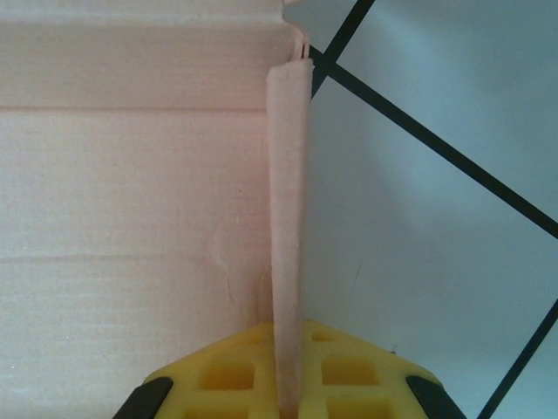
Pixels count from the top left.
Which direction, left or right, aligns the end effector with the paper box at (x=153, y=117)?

Left.

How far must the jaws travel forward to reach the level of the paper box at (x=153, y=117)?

Approx. 2.0 cm.

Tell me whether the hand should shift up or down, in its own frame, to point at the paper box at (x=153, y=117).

Up.

